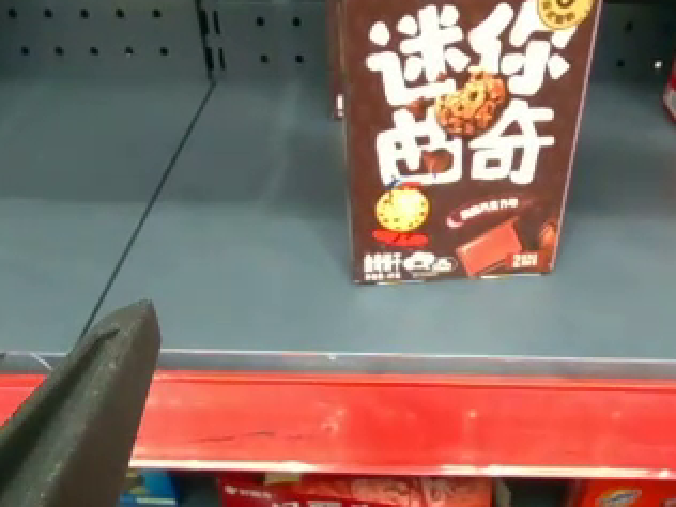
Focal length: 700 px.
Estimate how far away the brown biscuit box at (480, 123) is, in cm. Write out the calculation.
Actual size ≈ 8.8 cm
Edges: (345, 123), (576, 123)
Apparent size = 576 - 345 = 231 px
Depth = focal length × actual size / apparent size = 700 × 8.8 / 231 = 26.7 cm
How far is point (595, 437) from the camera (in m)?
0.266
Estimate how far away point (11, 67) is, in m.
0.467
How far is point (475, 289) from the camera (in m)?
0.302
